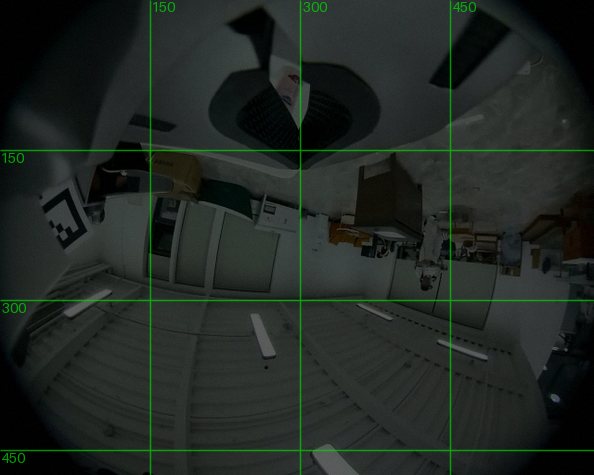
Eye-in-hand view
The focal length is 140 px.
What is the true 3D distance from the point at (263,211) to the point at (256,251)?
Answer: 1.17m.
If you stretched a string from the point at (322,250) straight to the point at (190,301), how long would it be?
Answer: 3.88m.
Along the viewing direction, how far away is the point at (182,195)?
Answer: 2.12m.
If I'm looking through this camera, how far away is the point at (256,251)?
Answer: 3.62m.
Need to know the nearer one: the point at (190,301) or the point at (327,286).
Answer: The point at (190,301).
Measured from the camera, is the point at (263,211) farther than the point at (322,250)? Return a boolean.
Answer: False
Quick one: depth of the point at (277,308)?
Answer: 3.52m.
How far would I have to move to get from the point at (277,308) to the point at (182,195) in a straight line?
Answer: 3.48m.
